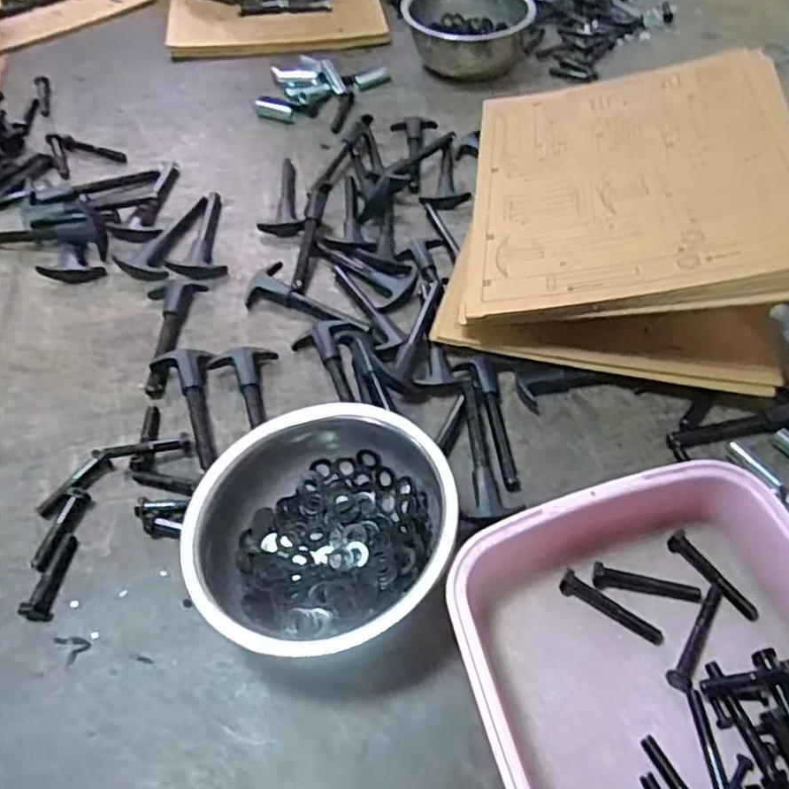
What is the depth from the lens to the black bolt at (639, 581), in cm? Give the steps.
Edge pixels: (592, 573), (701, 601)
True span across the line of sight ≈ 7.8 cm
Span in the image = √((701 − 592)² + (601 − 573)²) = 113 px
Focal length ≈ 660 px
Distance from the camera = focal length × true span ÷ span in the image = 660 × 7.8 ÷ 113 = 45.6 cm
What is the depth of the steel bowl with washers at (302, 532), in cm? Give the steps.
Edge pixels: (179, 530), (458, 530)
True span across the line of sight ≈ 19.0 cm
Span in the image = 458 − 179 = 279 px
Distance from the camera = focal length × true span ÷ span in the image = 660 × 19.0 ÷ 279 = 44.9 cm
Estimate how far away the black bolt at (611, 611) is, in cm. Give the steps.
Edge pixels: (562, 577), (660, 645)
True span across the line of sight ≈ 8.2 cm
Span in the image = √((660 − 562)² + (645 − 577)²) = 119 px
Distance from the camera = focal length × true span ÷ span in the image = 660 × 8.2 ÷ 119 = 45.5 cm
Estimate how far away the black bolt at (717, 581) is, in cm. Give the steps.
Edge pixels: (671, 534), (753, 621)
True span across the line of sight ≈ 8.4 cm
Span in the image = √((753 − 671)² + (621 − 534)²) = 120 px
Distance from the camera = focal length × true span ÷ span in the image = 660 × 8.4 ÷ 120 = 46.2 cm
